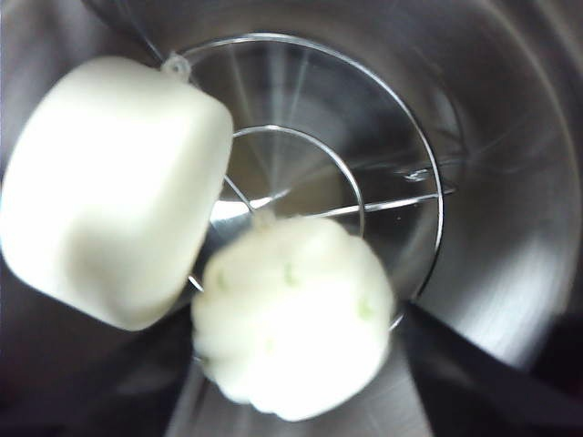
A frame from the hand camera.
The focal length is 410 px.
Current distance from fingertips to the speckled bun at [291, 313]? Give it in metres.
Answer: 0.019 metres
